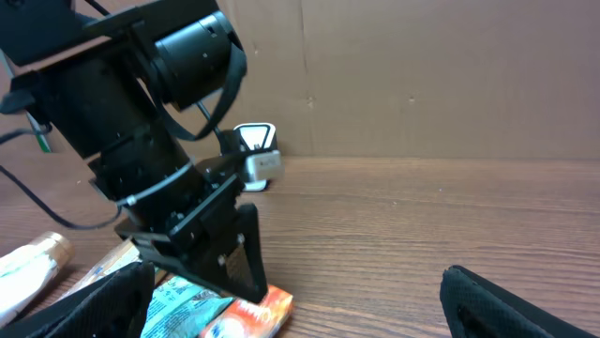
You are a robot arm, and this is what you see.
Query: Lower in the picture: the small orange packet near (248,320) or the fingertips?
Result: the small orange packet near (248,320)
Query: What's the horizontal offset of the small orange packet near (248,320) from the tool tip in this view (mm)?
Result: left by 43 mm
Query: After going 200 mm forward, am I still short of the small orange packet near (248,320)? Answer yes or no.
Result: no
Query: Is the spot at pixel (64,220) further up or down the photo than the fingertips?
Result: up
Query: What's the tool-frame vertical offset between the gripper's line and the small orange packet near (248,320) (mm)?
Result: down by 161 mm
